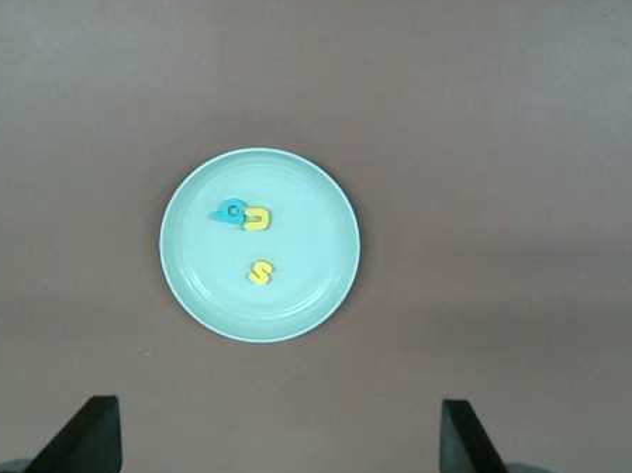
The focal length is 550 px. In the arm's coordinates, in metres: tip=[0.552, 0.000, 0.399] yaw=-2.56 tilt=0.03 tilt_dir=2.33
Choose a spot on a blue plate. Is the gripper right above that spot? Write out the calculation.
Blue plate: pixel (310, 238)
Spot straight below the gripper: (305, 215)
Gap right in the image: about 0.004 m
Gap up in the image: about -0.024 m
Image right, in the arm's axes = (cos(yaw), sin(yaw)) = (cos(-2.56), sin(-2.56)) = (-0.836, -0.549)
Image up, in the arm's axes = (-sin(yaw), cos(yaw)) = (0.549, -0.836)
Move = gap right * image right + gap up * image up = 0.004 * (-0.836, -0.549) + (-0.024) * (0.549, -0.836) = (-0.017, 0.018) m
Goal = tip + move = (0.552, 0.000) + (-0.017, 0.018) = (0.535, 0.018) m
Length of the move = sqrt((-0.017)^2 + 0.018^2) = 0.025 m
Lined up (within 0.02 m)? 0.025 >= 0.02, so no
